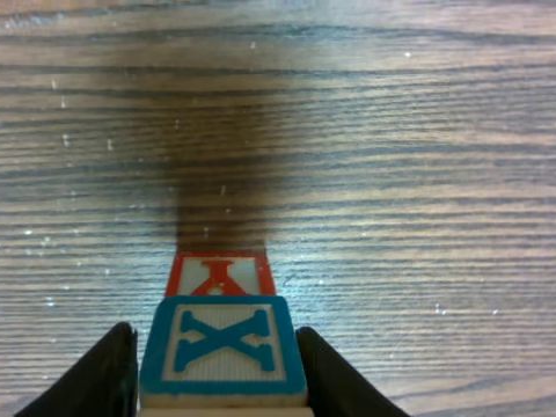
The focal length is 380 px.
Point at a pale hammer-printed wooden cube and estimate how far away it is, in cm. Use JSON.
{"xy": [222, 360], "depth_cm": 7.0}
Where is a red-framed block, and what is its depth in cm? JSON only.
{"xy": [207, 272], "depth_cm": 11.0}
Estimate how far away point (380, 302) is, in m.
0.129
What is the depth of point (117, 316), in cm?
13.2
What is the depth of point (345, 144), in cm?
10.9
